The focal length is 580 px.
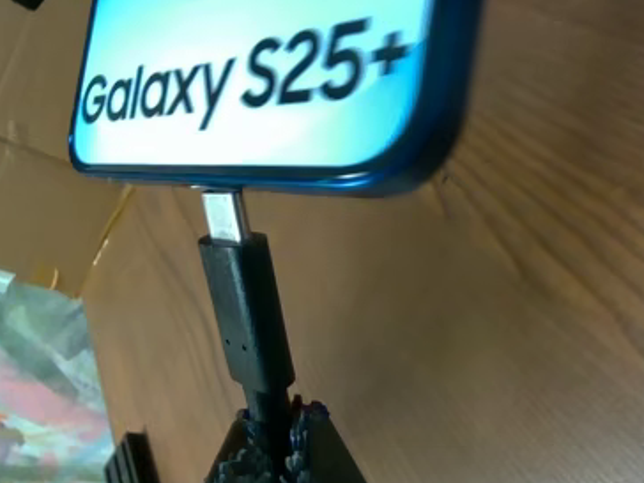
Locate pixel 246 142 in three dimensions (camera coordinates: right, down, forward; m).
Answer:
(-0.010, -0.012, 0.072)

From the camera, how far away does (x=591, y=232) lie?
32.3 centimetres

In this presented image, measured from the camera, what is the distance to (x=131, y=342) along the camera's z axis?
69.3 cm

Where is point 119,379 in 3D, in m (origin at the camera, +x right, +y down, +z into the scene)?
(-0.254, 0.173, 0.694)

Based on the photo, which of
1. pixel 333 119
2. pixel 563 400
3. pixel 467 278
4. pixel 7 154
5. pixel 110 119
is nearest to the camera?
pixel 333 119

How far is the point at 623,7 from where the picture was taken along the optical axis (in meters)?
0.349

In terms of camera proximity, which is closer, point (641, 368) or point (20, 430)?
point (641, 368)

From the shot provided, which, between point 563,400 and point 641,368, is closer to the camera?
point 641,368

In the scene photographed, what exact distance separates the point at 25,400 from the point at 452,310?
887 millimetres

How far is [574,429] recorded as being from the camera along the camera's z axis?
29.9 cm

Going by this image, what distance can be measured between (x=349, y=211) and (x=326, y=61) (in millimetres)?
406

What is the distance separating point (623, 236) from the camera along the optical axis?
0.311 meters

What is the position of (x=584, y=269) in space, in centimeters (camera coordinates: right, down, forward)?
(13.9, 1.5, 32.0)

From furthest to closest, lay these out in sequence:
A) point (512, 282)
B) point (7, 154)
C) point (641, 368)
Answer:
point (7, 154), point (512, 282), point (641, 368)

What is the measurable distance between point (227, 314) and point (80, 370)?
40.03 inches

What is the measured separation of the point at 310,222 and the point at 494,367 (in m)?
0.217

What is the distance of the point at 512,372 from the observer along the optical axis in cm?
33.2

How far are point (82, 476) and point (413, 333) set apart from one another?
101.3 centimetres

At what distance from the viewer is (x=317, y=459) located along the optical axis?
2.99 inches

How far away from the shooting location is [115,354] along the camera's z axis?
718 mm

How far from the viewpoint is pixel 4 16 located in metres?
0.659

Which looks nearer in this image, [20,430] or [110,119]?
[110,119]

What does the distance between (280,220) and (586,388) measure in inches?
12.11
